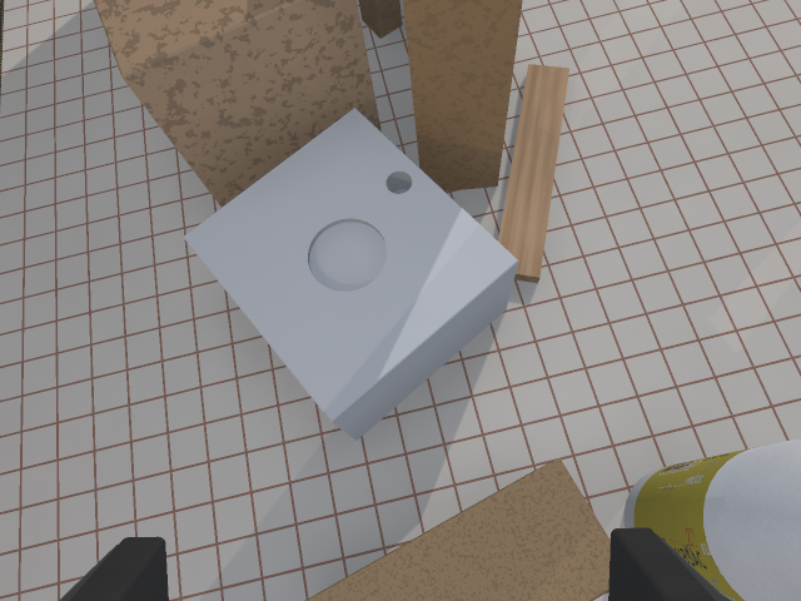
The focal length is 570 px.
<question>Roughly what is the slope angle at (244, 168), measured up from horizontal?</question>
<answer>90 deg</answer>
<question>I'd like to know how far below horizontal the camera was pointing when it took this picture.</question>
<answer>69 deg</answer>
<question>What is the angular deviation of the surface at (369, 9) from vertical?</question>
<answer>0 deg</answer>
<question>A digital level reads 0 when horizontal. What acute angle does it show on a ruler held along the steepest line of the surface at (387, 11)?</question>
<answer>90 deg</answer>
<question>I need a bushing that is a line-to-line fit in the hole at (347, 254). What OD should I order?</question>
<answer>0.03 meters</answer>
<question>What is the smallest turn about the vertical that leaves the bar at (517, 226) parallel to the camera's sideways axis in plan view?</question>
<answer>78 deg</answer>
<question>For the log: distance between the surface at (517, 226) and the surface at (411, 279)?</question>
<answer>0.09 meters</answer>
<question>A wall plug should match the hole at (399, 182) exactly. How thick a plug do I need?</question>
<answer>0.01 meters</answer>
